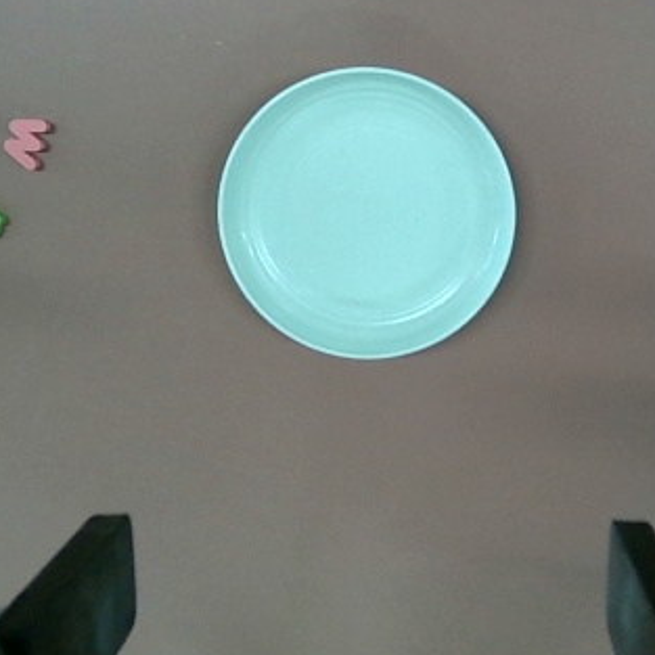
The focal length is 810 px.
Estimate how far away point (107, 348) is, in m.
0.59
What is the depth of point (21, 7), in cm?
54.0
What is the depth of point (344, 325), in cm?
57.6
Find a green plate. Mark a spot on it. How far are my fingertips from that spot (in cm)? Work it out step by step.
Where the fingertips would meet: pixel (378, 538), depth ≈ 16.4 cm
Green plate: pixel (367, 214), depth ≈ 56.3 cm
Ahead = object depth - fingertip depth = 56.3 - 16.4 = 39.9 cm
Right of the fingertips ≈ -3.4 cm
Down from the fingertips ≈ -8.0 cm
Distance = √(ahead² + right² + down²) = √(39.9² + (-3.4)² + (-8.0)²) = 40.8 cm
